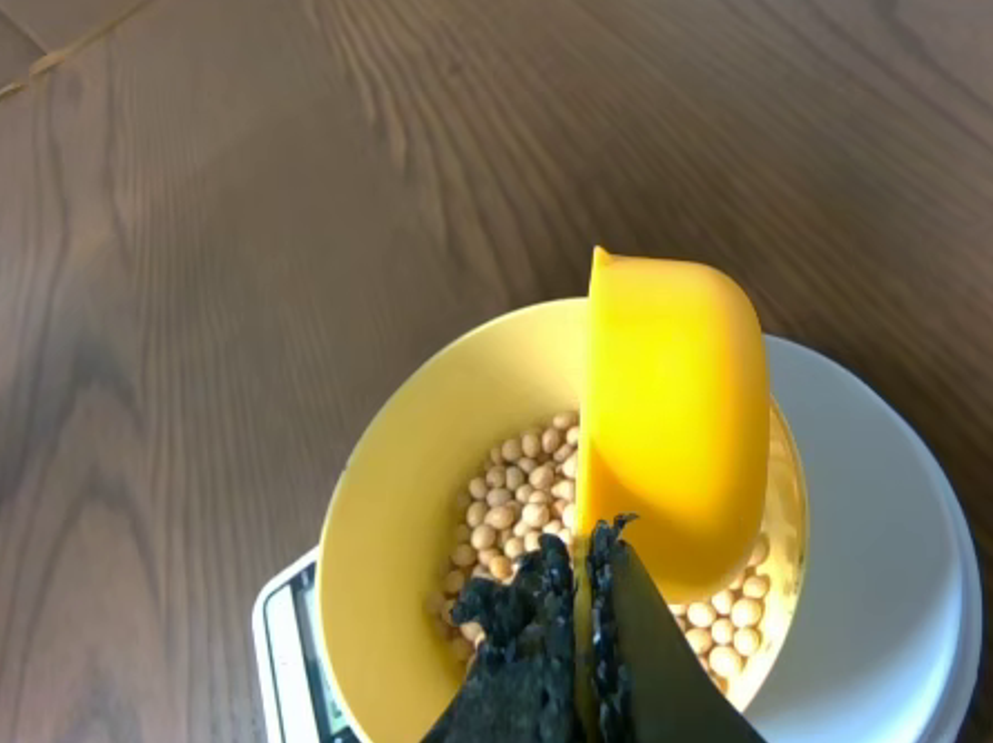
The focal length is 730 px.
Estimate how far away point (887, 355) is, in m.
0.245
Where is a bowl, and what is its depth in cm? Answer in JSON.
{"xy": [503, 380], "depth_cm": 21.3}
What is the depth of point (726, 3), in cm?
38.1
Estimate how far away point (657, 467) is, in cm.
10.5
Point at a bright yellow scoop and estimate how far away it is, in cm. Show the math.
Pixel: (677, 369)
Endpoints: (583, 421), (766, 432)
Apparent size = sqrt((766 - 583)^2 + (432 - 421)^2) = 183 px
Physical size: about 2.9 cm
Depth = focal length * physical size / apparent size = 730 * 2.9 / 183 = 11.6 cm
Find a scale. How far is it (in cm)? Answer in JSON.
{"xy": [869, 683], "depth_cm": 16.4}
